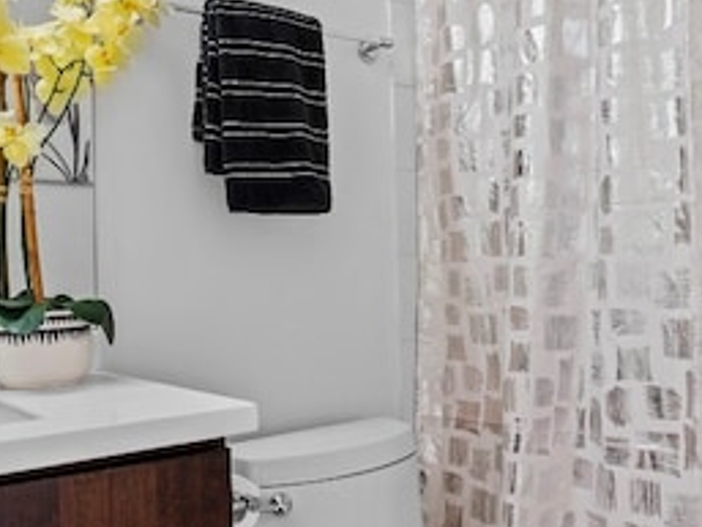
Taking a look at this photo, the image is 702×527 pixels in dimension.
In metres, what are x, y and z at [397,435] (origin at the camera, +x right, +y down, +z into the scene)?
(0.09, 0.34, 1.72)

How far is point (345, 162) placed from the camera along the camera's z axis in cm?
197

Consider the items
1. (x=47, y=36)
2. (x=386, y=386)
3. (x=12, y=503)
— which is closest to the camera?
(x=12, y=503)

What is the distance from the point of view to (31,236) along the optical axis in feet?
4.67

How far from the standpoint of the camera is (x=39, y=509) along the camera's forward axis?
937mm

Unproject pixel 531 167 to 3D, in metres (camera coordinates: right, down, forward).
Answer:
(0.36, -0.19, 1.76)

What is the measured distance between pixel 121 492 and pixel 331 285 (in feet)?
3.20

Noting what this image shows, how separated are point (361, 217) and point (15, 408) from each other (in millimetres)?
1002

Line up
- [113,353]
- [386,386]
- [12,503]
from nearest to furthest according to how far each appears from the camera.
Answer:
[12,503]
[113,353]
[386,386]

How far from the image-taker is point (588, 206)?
65.3 inches

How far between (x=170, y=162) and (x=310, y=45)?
39 cm

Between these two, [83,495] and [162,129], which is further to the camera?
[162,129]

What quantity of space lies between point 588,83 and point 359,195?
57 cm

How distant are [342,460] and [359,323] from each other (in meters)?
0.43

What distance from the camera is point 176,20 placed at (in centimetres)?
168

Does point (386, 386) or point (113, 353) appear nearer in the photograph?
point (113, 353)

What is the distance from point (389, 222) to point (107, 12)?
2.91 feet

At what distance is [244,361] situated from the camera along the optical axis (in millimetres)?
1761

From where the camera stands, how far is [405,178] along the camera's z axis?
81.5 inches

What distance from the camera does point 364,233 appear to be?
2.00 metres

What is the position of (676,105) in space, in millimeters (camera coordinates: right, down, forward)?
(554, -272, 1519)

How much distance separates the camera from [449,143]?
77.8 inches

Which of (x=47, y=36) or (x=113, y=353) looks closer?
(x=47, y=36)
